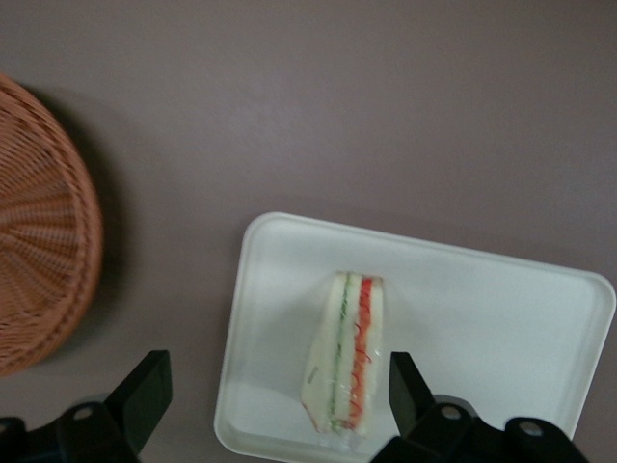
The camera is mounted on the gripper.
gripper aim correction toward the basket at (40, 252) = left 25 centimetres, up 0 centimetres
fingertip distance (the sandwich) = 18 centimetres
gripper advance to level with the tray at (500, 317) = 21 centimetres
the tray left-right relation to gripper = right
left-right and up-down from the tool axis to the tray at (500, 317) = right 21 centimetres, down 7 centimetres
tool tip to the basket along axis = 21 centimetres
